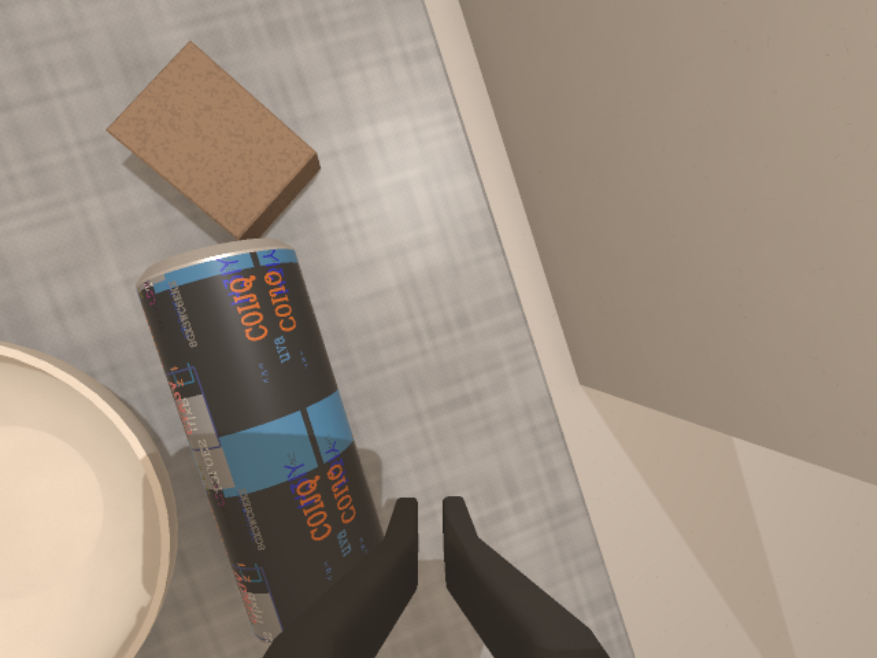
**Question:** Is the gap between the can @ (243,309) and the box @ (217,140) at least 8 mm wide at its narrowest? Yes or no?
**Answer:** no

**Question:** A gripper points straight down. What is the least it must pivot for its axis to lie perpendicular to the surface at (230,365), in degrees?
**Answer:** 1 deg

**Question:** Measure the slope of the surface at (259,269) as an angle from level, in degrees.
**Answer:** 38 deg

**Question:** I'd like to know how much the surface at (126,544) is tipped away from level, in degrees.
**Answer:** 25 deg

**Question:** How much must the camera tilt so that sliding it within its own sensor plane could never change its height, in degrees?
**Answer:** 9 deg

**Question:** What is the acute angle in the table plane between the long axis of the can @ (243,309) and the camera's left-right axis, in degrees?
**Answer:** 74 deg

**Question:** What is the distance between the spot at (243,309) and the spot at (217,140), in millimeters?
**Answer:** 68 mm

